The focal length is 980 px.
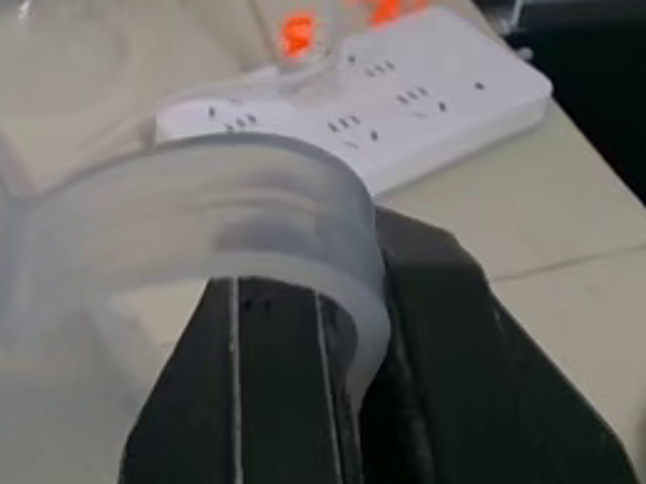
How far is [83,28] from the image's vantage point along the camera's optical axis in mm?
517

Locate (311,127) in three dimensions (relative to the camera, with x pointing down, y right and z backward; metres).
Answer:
(-0.053, -0.006, -0.457)

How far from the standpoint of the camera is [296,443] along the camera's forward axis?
0.210 feet

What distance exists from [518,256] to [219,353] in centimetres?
38.8

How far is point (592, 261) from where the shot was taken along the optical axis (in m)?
0.45

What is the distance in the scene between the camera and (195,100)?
45.8cm

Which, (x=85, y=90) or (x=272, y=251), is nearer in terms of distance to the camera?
(x=272, y=251)

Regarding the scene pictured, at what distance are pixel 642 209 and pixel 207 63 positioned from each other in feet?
0.74

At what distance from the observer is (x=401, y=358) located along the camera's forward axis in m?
0.07

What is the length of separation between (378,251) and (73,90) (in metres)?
0.43

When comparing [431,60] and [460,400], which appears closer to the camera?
[460,400]

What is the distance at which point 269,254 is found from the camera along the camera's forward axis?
7.8 centimetres

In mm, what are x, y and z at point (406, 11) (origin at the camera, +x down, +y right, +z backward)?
(-132, 47, -566)

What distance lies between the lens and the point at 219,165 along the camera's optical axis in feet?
0.28

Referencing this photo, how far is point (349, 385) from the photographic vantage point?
0.07m

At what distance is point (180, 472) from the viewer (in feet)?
0.21

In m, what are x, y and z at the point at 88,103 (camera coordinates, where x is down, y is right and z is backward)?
(-0.070, -0.117, -0.480)

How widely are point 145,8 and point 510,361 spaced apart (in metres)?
0.51

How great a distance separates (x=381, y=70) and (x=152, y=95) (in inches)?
4.54

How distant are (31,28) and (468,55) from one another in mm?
229

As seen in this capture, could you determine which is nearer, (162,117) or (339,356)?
(339,356)
